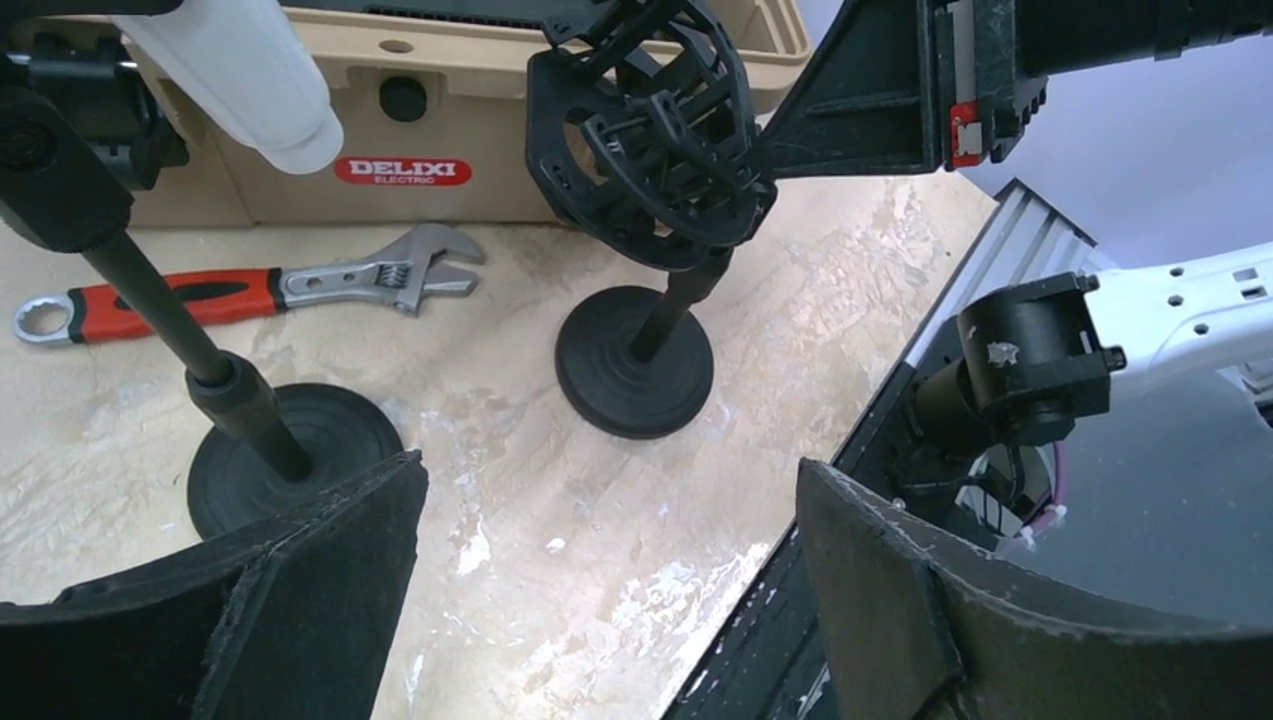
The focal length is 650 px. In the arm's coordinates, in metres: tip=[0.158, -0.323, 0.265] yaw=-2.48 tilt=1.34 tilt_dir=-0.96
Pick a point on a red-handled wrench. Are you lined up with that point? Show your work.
Red-handled wrench: pixel (240, 293)
Where the gripper would land if it went straight down: (531, 611)
Gap right in the image ≈ -0.191 m
Gap up in the image ≈ 0.170 m
Image right, in the arm's axes = (cos(yaw), sin(yaw)) = (cos(-2.48), sin(-2.48)) = (-0.789, -0.614)
Image up, in the arm's axes = (-sin(yaw), cos(yaw)) = (0.614, -0.789)
Move = gap right × image right + gap up × image up = -0.191 × (-0.789, -0.614) + 0.170 × (0.614, -0.789) = (0.255, -0.017) m
Target = tip + move = (0.158, -0.323) + (0.255, -0.017) = (0.413, -0.340) m
Length of the move = √(0.255² + (-0.017)²) = 0.256 m
Lined up (within 0.02 m)? 0.256 ≥ 0.02, so no
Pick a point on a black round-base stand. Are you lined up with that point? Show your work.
Black round-base stand: pixel (285, 450)
Where the gripper would land if it went straight down: (531, 611)
Gap right in the image ≈ -0.128 m
Gap up in the image ≈ 0.060 m
Image right, in the arm's axes = (cos(yaw), sin(yaw)) = (cos(-2.48), sin(-2.48)) = (-0.789, -0.614)
Image up, in the arm's axes = (-sin(yaw), cos(yaw)) = (0.614, -0.789)
Move = gap right × image right + gap up × image up = -0.128 × (-0.789, -0.614) + 0.060 × (0.614, -0.789) = (0.138, 0.031) m
Target = tip + move = (0.158, -0.323) + (0.138, 0.031) = (0.296, -0.292) m
Length of the move = √(0.138² + 0.031²) = 0.141 m
Lined up (within 0.02 m)? 0.141 ≥ 0.02, so no
